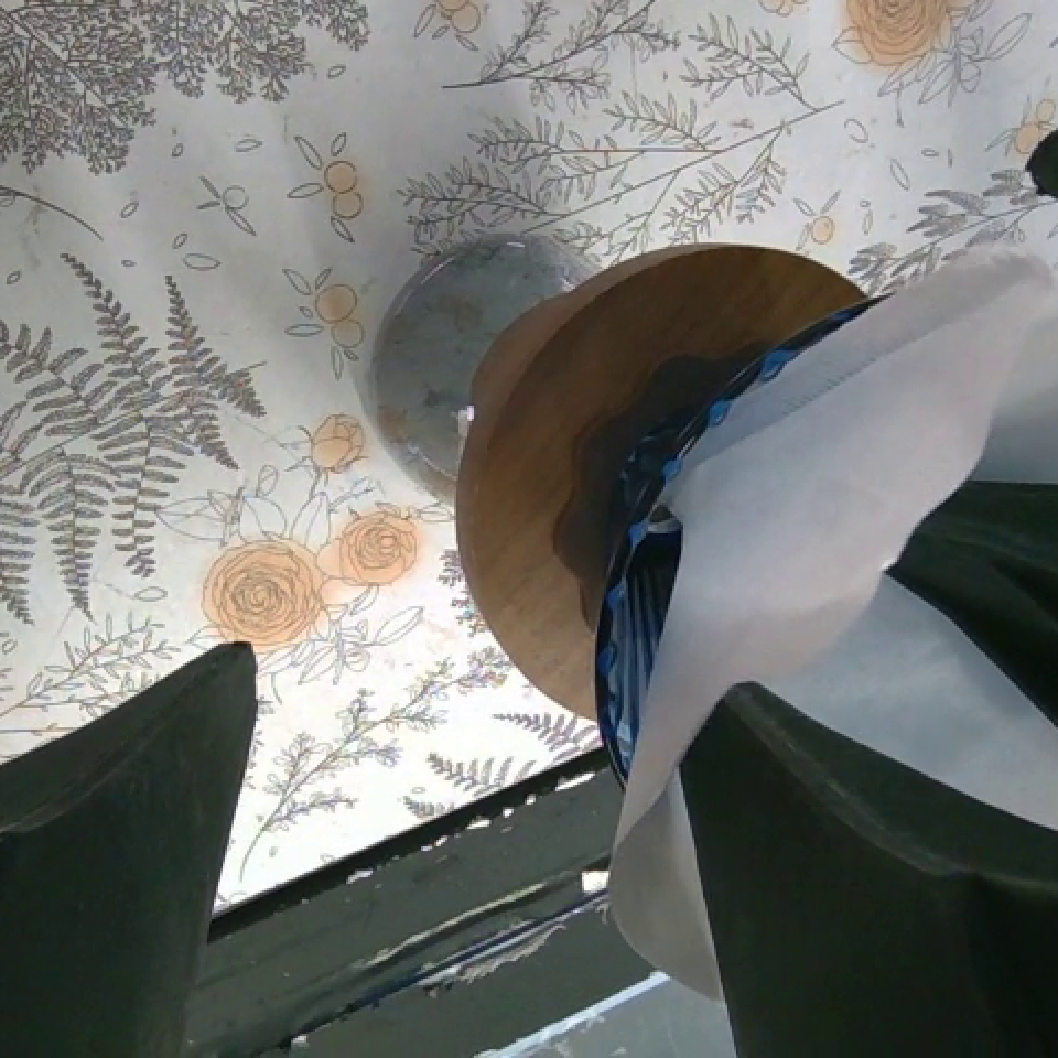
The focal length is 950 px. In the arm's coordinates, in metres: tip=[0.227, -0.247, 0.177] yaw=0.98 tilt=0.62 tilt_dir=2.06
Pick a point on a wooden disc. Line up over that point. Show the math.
Wooden disc: pixel (620, 358)
Where the gripper would land: (299, 430)
Error right in the image ~ 0.038 m
Error up in the image ~ 0.042 m
Image right, in the arm's axes = (cos(yaw), sin(yaw)) = (cos(0.98), sin(0.98)) = (0.557, 0.830)
Image up, in the arm's axes = (-sin(yaw), cos(yaw)) = (-0.830, 0.557)
Move = error right * image right + error up * image up = 0.038 * (0.557, 0.830) + 0.042 * (-0.830, 0.557) = (-0.014, 0.055) m
New position = tip + move = (0.227, -0.247) + (-0.014, 0.055) = (0.213, -0.192) m
Length of the move = sqrt((-0.014)**2 + 0.055**2) = 0.057 m
Lined up already (within 0.02 m)? 0.057 >= 0.02, so no
